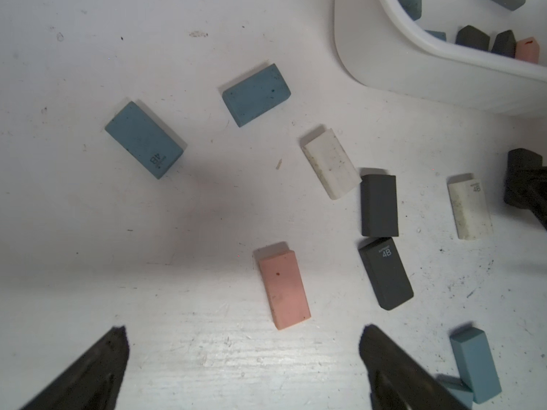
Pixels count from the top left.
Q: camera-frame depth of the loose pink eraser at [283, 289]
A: 16.5cm
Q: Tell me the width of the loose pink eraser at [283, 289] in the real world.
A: 2.5cm
